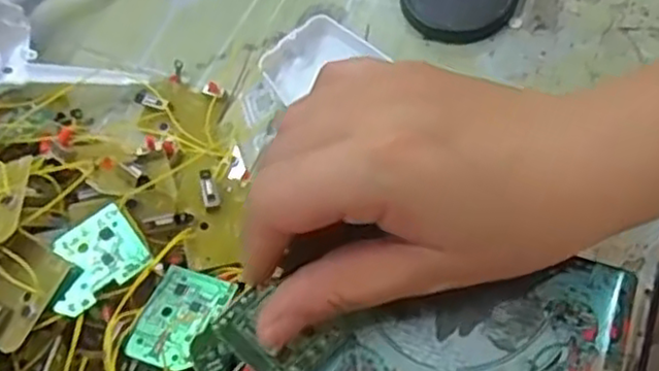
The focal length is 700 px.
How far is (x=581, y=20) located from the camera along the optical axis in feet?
1.230

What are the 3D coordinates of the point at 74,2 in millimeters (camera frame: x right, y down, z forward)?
(-147, -109, 433)

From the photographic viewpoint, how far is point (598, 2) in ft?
1.242

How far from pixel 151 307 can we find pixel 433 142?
176mm

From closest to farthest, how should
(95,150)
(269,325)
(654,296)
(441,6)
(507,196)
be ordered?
1. (507,196)
2. (269,325)
3. (654,296)
4. (95,150)
5. (441,6)

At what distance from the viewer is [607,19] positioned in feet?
1.221

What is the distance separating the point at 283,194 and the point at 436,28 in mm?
222

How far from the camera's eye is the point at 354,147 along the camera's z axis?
0.193 meters

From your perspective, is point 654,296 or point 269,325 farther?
point 654,296

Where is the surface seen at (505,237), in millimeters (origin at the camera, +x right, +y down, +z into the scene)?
(51, 15, 199)

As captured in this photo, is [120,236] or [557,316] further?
[120,236]

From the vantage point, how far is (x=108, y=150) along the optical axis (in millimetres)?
353

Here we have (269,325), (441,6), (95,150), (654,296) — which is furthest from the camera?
(441,6)

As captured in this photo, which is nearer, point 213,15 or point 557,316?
point 557,316

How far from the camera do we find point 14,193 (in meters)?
0.321

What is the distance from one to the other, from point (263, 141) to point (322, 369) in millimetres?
170

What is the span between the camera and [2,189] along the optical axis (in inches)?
12.65

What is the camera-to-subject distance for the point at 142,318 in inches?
12.47

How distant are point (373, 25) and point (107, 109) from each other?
0.156 metres

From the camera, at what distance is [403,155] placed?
188 mm

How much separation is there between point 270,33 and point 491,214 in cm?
25.2

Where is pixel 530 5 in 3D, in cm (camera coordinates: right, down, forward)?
(11.6, -10.4, 38.7)

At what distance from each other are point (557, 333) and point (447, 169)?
77 millimetres
